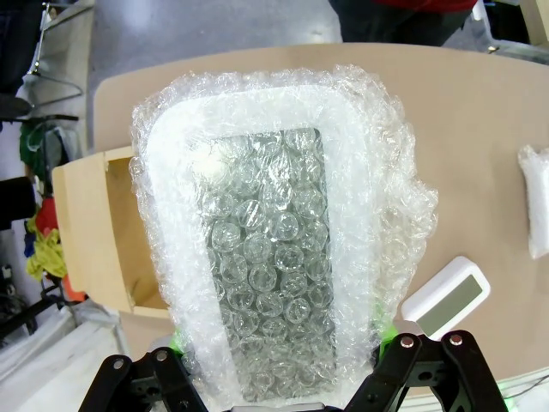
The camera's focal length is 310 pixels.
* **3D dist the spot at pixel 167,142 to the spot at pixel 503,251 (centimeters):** 51.8
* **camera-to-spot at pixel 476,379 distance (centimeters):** 7.5
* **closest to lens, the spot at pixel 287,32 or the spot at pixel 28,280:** spot at pixel 287,32
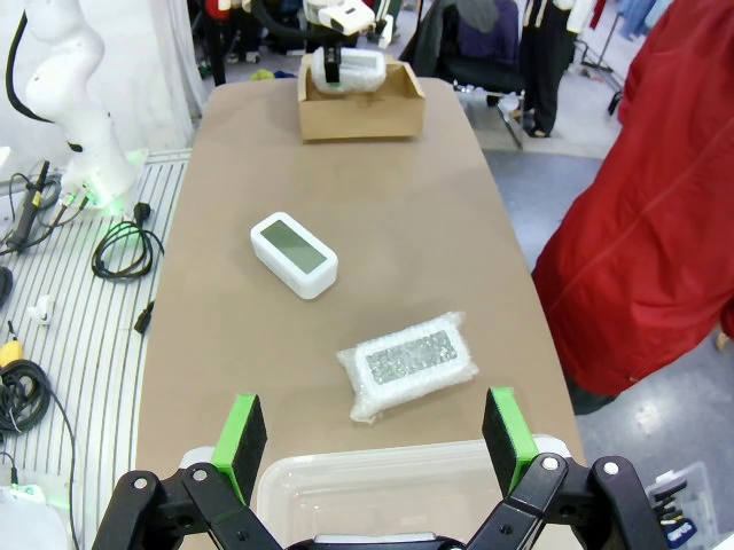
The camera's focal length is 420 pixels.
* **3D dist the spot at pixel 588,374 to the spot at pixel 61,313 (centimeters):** 105.7
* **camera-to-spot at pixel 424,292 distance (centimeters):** 62.1
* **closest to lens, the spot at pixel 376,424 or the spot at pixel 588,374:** spot at pixel 376,424
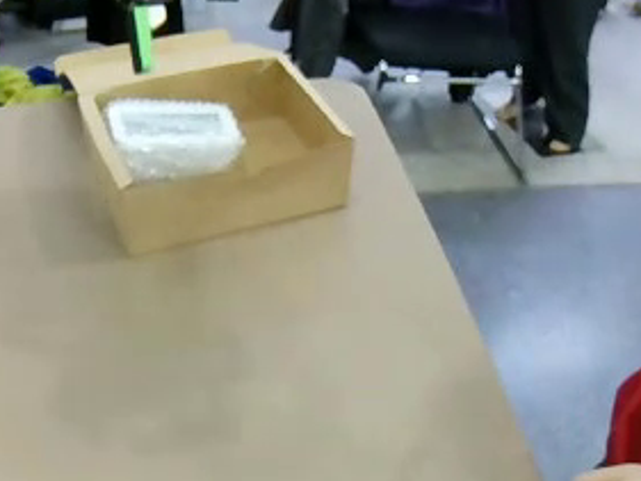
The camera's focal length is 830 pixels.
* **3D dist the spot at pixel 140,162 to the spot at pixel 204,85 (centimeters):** 14.7
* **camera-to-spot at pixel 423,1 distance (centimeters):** 241.8
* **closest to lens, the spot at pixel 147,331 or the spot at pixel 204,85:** spot at pixel 147,331
